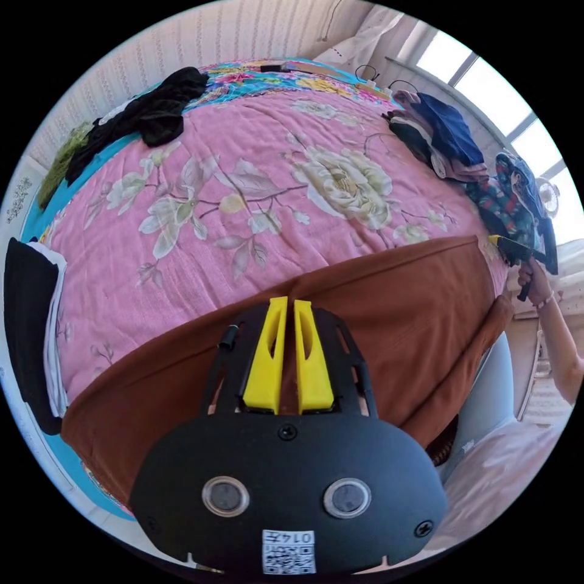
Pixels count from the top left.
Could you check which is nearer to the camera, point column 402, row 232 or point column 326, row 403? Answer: Point column 326, row 403
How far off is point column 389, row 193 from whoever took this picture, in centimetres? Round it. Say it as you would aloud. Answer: Twenty-two centimetres
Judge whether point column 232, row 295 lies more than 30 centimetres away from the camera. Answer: No
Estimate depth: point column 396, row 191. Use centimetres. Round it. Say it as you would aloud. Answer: Twenty-two centimetres
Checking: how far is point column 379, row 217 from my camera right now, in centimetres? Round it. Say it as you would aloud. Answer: Twenty-one centimetres
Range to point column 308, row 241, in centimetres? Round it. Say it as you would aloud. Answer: Nineteen centimetres
